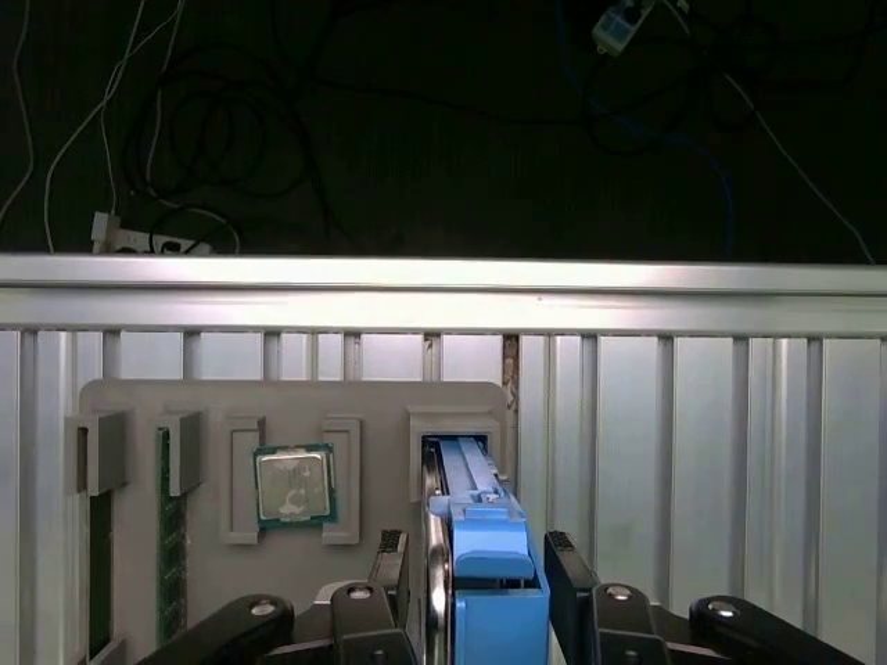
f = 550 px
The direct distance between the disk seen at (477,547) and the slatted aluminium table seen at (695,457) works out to 8.1 inches.
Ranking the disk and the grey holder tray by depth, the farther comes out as the grey holder tray.
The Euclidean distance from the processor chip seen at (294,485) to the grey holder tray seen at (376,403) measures 2.1 inches.
